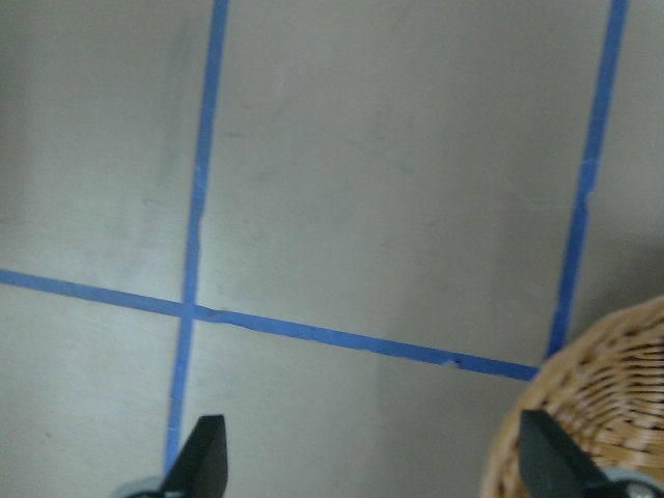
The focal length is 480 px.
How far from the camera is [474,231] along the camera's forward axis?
299mm

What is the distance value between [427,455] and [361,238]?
0.492 feet

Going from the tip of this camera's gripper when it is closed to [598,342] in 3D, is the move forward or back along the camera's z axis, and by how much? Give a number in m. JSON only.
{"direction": "forward", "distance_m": 0.066}

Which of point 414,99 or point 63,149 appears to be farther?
point 63,149

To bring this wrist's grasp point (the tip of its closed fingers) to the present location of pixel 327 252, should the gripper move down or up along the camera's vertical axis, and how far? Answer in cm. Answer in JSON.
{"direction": "up", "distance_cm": 5.5}

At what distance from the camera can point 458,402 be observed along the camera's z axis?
311 mm

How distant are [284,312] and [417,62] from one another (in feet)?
0.58

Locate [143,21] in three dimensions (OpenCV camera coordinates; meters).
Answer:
(-0.122, -0.146, 0.308)

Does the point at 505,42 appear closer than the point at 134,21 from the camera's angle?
Yes

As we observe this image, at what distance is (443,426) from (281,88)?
0.788ft

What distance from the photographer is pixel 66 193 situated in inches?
12.83

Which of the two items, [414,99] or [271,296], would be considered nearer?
[414,99]

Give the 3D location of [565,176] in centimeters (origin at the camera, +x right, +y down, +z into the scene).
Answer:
(13.9, -4.3, 29.0)

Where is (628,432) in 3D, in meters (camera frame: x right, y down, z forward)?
(0.174, 0.109, 0.285)

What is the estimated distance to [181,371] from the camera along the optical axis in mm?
330

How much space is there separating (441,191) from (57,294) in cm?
26.9

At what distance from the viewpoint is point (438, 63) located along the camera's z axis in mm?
291

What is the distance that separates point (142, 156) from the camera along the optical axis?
31.7cm

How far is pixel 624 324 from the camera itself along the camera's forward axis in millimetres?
224

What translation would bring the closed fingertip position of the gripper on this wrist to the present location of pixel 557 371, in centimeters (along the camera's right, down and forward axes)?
(9.4, 0.1, 6.9)

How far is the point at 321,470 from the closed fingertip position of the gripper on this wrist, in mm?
191

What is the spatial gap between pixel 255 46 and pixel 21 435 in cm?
32.2

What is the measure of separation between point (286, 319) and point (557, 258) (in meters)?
0.17

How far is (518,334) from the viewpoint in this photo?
0.992 ft

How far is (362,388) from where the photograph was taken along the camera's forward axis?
317mm
